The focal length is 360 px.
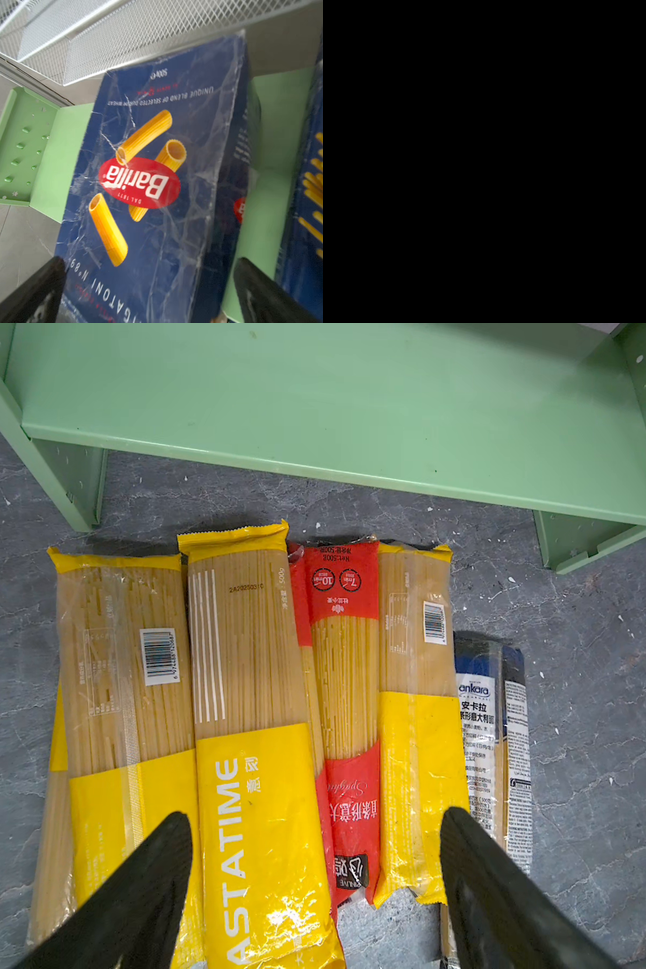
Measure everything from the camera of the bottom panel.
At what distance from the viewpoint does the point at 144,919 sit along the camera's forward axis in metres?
0.073

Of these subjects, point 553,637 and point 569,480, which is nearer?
point 569,480

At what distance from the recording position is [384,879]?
28.3cm

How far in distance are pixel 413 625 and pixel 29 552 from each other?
0.334 m

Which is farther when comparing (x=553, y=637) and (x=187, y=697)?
(x=553, y=637)

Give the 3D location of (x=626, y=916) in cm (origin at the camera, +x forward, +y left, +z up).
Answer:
(36.8, -29.8, -24.8)

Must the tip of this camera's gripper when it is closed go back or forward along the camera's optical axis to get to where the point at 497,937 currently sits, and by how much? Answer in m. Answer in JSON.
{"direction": "back", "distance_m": 0.026}

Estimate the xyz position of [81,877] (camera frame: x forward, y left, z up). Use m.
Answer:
(0.218, 0.144, -0.130)

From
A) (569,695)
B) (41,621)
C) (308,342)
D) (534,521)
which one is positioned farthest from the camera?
(534,521)

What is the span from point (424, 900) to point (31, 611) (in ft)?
1.242

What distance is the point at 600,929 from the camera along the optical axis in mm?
357

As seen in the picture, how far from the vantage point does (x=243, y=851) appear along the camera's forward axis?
240 millimetres

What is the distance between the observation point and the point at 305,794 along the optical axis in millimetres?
253

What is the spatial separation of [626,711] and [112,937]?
0.530 m

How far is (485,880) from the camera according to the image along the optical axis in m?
0.074

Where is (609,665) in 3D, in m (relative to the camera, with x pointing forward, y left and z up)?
(0.433, -0.338, -0.020)

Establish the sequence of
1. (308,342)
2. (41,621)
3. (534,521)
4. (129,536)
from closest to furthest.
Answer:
(308,342) → (41,621) → (129,536) → (534,521)

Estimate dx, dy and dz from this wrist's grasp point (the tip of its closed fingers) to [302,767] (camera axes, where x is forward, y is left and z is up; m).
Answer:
(0.159, 0.012, -0.032)

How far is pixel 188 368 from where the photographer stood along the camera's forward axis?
220mm

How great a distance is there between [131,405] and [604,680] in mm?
520

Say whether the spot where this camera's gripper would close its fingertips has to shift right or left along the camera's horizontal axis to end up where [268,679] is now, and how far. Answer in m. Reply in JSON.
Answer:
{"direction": "left", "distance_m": 0.039}

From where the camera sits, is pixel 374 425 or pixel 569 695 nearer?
pixel 374 425

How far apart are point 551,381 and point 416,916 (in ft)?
1.458

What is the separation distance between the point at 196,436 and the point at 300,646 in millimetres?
154

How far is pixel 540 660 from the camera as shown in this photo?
407 mm

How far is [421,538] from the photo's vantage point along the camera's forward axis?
1.305ft

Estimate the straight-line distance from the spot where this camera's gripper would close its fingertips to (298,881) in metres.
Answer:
0.172
